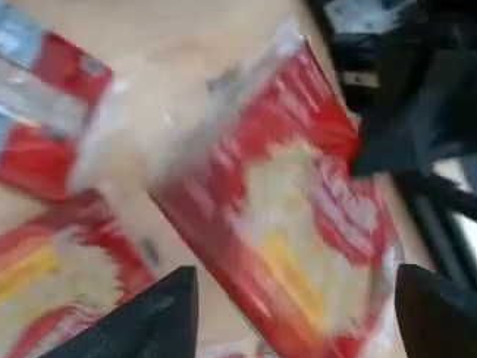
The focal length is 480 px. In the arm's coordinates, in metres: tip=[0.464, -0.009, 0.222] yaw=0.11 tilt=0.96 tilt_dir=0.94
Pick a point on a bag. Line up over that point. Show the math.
Bag: pixel (282, 235)
Spot straight below the gripper: (7, 330)
Gap right in the picture ~ 0.066 m
Gap up in the picture ~ 0.038 m
Picture right, in the arm's axes = (cos(yaw), sin(yaw)) = (cos(0.11), sin(0.11)) = (0.994, 0.110)
Picture up, in the arm's axes = (-sin(yaw), cos(yaw)) = (-0.110, 0.994)
Move = gap right * picture right + gap up * picture up = 0.066 * (0.994, 0.110) + 0.038 * (-0.110, 0.994) = (0.061, 0.045) m
New position = tip + move = (0.464, -0.009) + (0.061, 0.045) = (0.525, 0.036) m
Length of the move = sqrt(0.061**2 + 0.045**2) = 0.076 m
Lined up before moving (within 0.02 m)? 0.076 >= 0.02, so no
